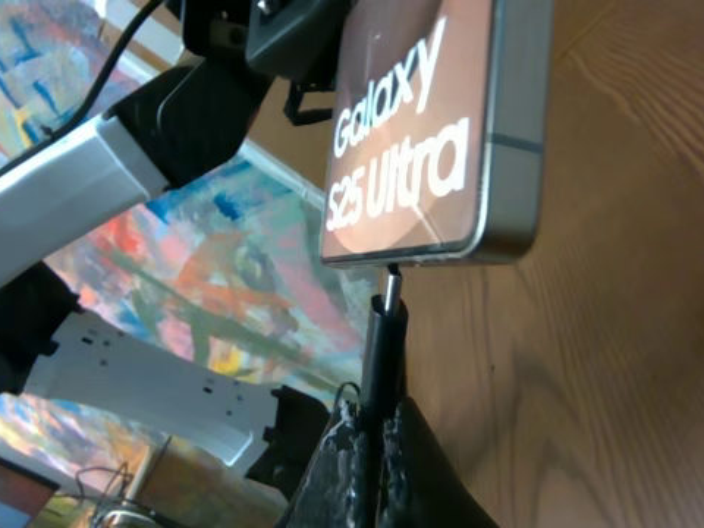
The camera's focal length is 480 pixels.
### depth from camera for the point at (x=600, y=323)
I'd estimate 40.9cm.

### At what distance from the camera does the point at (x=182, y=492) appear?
That's 145.7cm.

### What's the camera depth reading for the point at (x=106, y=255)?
Estimated at 109.2cm.

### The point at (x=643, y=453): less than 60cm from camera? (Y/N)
Y

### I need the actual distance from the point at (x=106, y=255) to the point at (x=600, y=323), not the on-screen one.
Somewhere around 103.7cm.

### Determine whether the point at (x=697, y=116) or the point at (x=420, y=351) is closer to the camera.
The point at (x=697, y=116), it seems.

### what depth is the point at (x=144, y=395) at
Estimated at 40.3cm.

